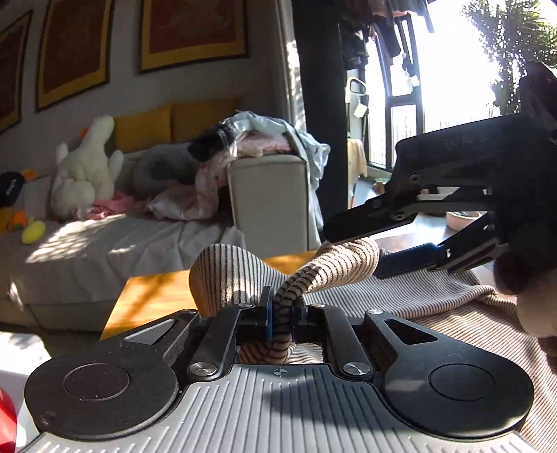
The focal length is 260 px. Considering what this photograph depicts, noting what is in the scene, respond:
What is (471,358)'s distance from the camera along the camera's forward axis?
0.174 feet

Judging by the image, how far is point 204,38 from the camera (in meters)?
1.219

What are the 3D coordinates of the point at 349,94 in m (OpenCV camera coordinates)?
(0.475, -0.917, 1.548)

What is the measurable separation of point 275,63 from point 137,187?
2.921 feet

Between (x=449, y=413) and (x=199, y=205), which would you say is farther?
(x=199, y=205)

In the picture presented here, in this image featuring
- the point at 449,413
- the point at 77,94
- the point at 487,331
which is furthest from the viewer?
the point at 77,94

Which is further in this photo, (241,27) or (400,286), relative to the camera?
(241,27)

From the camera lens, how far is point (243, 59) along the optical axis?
1315mm

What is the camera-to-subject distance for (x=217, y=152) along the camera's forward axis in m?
0.780

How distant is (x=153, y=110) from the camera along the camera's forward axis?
1.272 m

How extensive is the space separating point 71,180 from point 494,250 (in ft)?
5.248

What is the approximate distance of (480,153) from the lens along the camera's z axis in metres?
0.076

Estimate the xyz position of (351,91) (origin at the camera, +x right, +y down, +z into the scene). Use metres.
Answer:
(0.491, -0.937, 1.543)

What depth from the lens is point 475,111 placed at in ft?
5.407

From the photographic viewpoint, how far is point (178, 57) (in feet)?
4.056

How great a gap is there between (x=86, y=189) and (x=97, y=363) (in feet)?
4.611

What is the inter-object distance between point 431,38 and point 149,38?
2.566m

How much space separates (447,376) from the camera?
49 millimetres

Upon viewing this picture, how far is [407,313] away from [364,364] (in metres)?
0.214

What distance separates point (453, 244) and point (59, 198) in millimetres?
1619

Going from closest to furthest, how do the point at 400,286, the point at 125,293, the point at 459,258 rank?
1. the point at 459,258
2. the point at 400,286
3. the point at 125,293

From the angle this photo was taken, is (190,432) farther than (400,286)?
No

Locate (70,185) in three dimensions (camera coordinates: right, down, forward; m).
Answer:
(-1.120, -0.242, 1.057)
